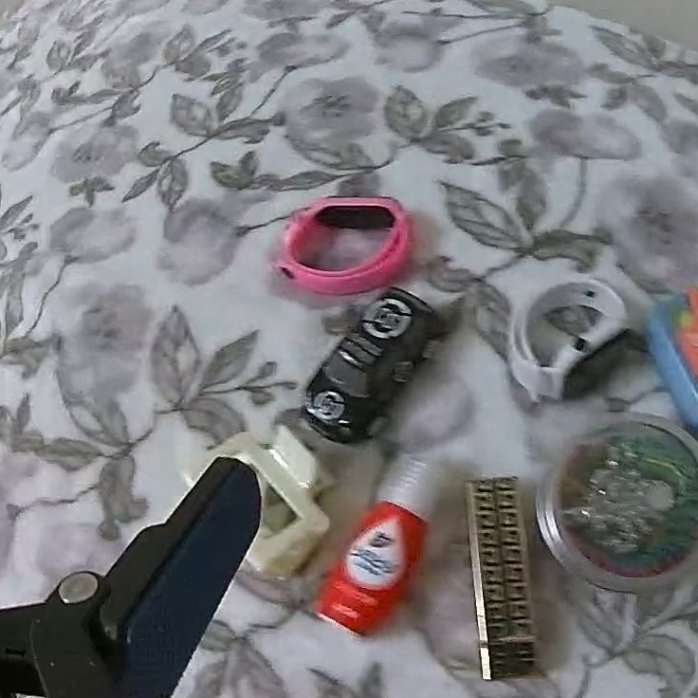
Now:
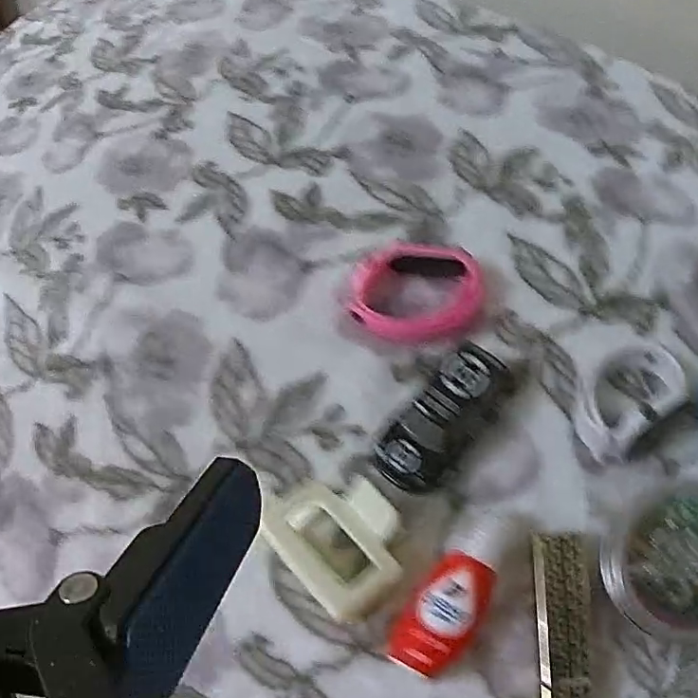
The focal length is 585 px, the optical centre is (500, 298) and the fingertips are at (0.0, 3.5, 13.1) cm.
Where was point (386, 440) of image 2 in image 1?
[312, 390]
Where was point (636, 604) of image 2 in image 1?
[575, 551]
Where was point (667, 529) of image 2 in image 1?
[609, 470]
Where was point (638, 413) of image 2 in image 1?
[571, 347]
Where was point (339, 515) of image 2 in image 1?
[266, 468]
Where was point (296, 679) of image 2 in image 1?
[234, 640]
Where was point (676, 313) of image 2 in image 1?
[619, 247]
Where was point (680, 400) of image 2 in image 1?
[617, 330]
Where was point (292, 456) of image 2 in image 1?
[226, 413]
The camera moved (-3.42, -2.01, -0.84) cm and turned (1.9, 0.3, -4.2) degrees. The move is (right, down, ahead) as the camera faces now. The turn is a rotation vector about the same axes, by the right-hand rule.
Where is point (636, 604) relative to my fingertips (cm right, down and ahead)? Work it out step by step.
Same point in image 1: (575, 551)
Lens distortion: too large to triangulate
Depth by eye ≈ 19.7 cm
Right of the camera ≈ 5.2 cm
Down from the camera ≈ 11.7 cm
Offset = (right, down, depth) − fingertips = (5.2, 11.7, 19.7) − (0.0, 3.5, 13.1) = (5.2, 8.2, 6.6) cm
Is that point where the fingertips would close? no
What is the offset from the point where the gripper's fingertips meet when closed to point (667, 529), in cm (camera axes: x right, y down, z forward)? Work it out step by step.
Same point in image 1: (609, 470)
Lens distortion: too large to triangulate
Depth by eye ≈ 21.8 cm
Right of the camera ≈ 6.8 cm
Down from the camera ≈ 9.4 cm
Offset = (right, down, depth) − fingertips = (6.8, 9.4, 21.8) − (0.0, 3.5, 13.1) = (6.8, 5.9, 8.7) cm
Is that point where the fingertips would close? no
